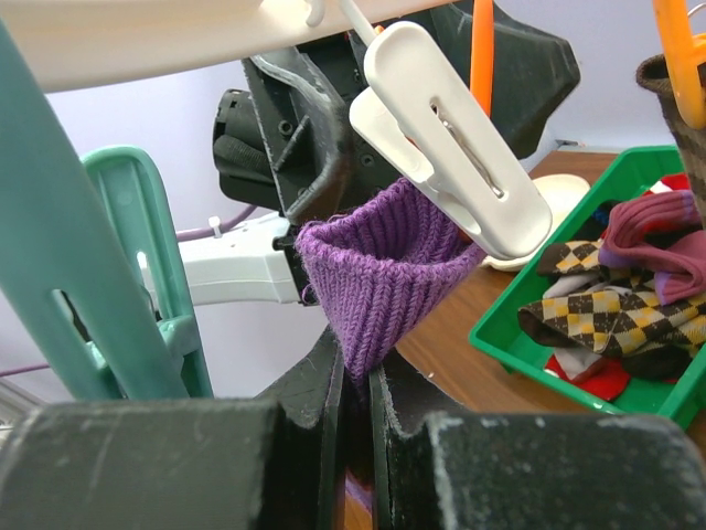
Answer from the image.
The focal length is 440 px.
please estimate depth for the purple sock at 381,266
approximately 88 millimeters
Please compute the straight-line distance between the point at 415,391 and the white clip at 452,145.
approximately 55 millimeters
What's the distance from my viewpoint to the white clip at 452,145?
approximately 99 millimeters
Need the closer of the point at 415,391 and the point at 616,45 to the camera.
the point at 415,391
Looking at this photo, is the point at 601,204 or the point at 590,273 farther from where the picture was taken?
the point at 601,204
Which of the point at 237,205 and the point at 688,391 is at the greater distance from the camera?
the point at 237,205
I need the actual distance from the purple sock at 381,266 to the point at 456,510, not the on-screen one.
approximately 61 millimeters
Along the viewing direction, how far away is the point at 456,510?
approximately 29 millimeters
